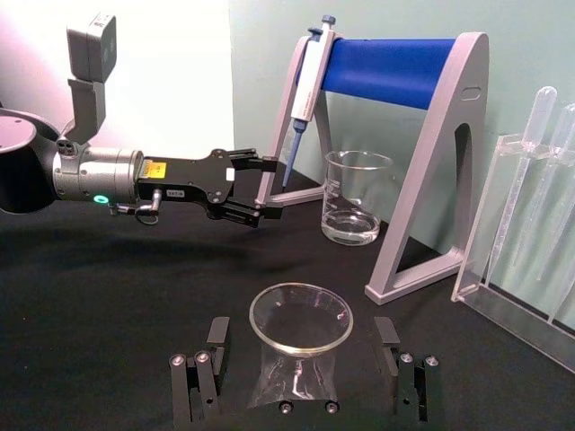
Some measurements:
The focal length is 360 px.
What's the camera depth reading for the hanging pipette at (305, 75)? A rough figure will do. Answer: Around 19 in.
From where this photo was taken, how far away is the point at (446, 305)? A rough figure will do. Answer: Roughly 15 in from the viewpoint.
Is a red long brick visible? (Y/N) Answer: N
